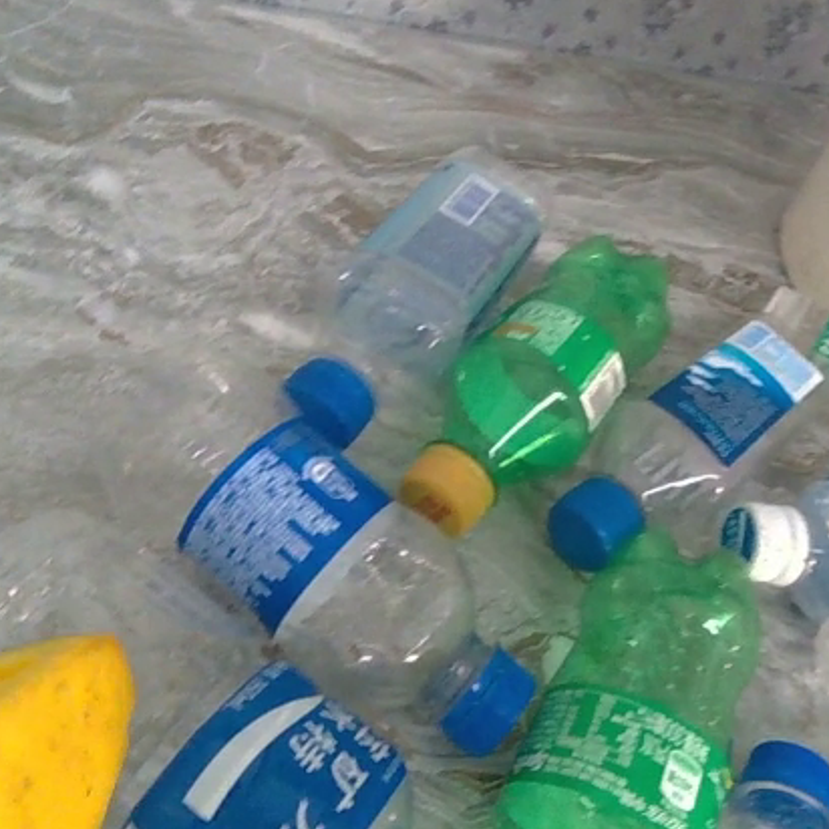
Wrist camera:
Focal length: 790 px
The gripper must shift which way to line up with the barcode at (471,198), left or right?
left
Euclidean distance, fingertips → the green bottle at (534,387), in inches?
7.7 inches
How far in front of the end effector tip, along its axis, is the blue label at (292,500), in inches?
4.8 inches
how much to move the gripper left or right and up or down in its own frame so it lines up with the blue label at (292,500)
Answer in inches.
2.6 inches to the left, then 2.3 inches down
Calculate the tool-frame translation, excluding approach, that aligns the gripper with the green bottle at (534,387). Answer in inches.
0.2 inches to the right, then 2.1 inches down
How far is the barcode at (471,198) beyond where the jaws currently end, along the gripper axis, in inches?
10.6 inches
